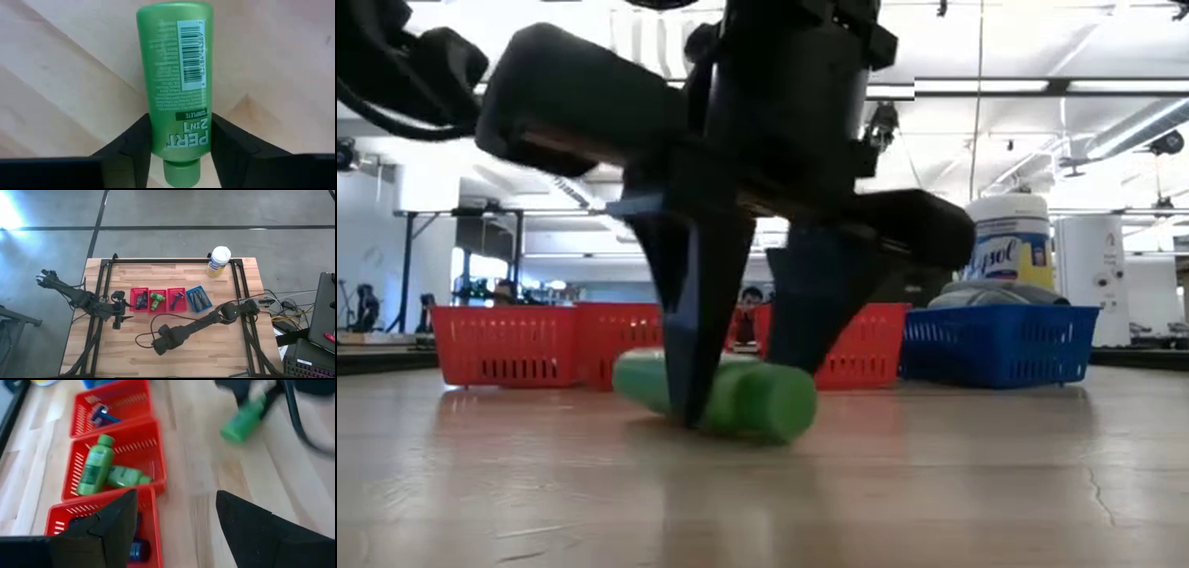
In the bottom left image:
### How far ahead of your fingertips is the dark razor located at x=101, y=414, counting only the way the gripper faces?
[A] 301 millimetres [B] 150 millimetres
[A]

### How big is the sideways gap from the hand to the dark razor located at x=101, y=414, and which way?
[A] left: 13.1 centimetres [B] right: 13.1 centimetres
[A]

